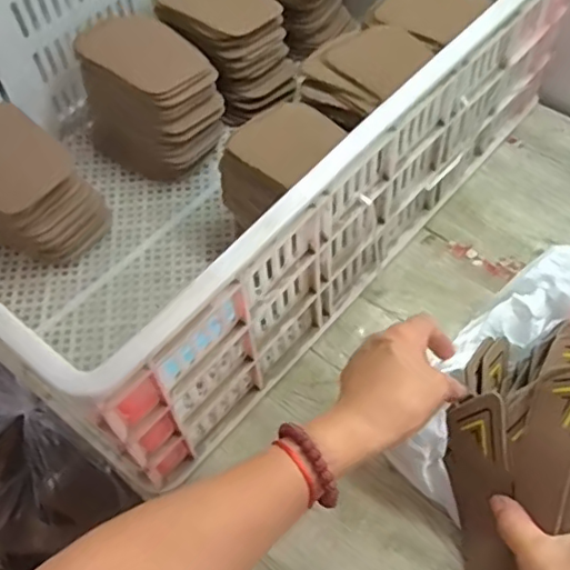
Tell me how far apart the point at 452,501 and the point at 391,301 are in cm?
20.4

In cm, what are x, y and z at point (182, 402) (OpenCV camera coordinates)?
(-7.1, 8.4, 44.6)

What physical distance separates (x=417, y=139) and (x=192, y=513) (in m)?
0.36

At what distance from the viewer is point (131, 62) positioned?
0.73 meters

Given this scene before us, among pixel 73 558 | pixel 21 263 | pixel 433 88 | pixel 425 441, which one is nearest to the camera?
pixel 73 558

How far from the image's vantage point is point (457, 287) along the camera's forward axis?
608mm

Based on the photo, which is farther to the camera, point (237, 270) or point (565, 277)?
point (565, 277)

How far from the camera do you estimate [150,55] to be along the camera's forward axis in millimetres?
754

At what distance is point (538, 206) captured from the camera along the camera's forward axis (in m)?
0.66

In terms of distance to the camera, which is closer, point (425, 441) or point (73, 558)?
point (73, 558)

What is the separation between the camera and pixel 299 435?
1.240 feet

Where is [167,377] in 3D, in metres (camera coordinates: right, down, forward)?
(-0.077, 0.062, 0.418)

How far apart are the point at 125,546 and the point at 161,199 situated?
1.430 feet

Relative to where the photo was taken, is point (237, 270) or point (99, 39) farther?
point (99, 39)

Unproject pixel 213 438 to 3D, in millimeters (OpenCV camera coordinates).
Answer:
(-57, 126, 512)

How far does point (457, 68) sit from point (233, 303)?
0.26 m

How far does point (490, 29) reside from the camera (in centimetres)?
53.0

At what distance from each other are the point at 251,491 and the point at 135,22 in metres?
0.57

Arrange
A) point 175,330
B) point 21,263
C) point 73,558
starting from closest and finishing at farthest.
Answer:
point 73,558 → point 175,330 → point 21,263

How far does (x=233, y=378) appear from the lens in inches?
19.25

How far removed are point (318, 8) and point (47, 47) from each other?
308mm

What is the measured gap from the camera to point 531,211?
658 millimetres

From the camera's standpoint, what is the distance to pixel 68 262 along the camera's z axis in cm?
63.8
